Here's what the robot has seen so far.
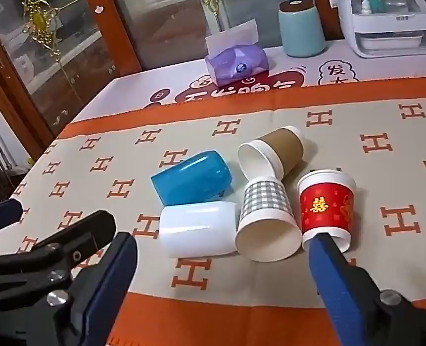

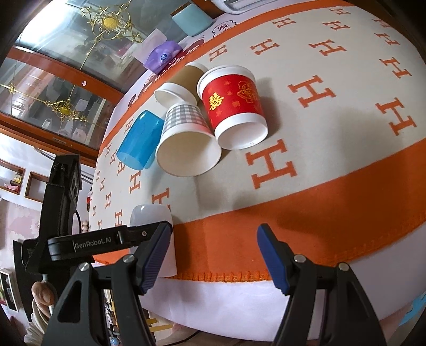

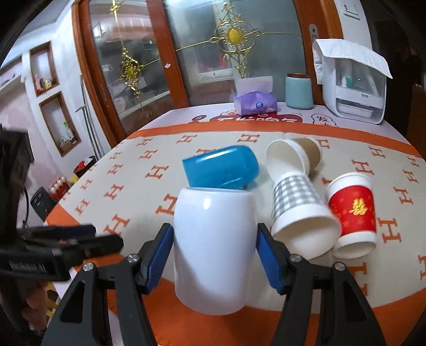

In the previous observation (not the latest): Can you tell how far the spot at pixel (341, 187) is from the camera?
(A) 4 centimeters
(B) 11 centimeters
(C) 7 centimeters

(B) 11 centimeters

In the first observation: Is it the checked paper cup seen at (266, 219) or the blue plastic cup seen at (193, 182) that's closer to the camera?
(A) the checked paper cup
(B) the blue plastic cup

(A) the checked paper cup

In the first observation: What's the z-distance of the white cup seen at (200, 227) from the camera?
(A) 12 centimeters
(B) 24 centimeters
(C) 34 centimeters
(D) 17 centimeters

(C) 34 centimeters

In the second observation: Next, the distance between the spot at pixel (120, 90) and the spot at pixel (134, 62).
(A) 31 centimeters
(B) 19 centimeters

(B) 19 centimeters

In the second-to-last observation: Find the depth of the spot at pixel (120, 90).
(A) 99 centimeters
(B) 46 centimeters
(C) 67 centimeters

(C) 67 centimeters

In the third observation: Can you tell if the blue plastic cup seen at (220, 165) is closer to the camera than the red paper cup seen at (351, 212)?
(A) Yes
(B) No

(B) No

